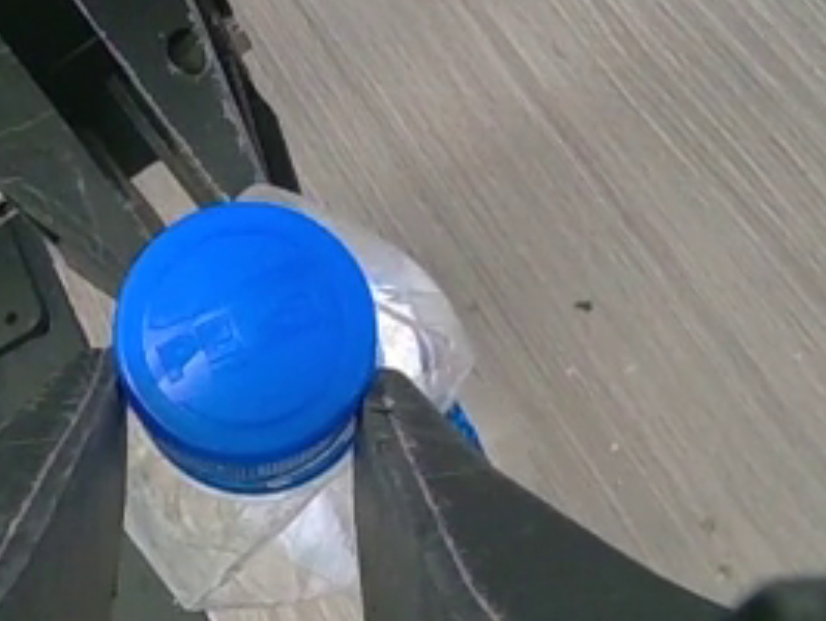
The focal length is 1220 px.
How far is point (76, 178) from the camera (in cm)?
22.8
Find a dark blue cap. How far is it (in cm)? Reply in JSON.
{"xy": [243, 308], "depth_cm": 13.4}
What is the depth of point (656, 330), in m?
0.483
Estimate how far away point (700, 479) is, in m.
0.457
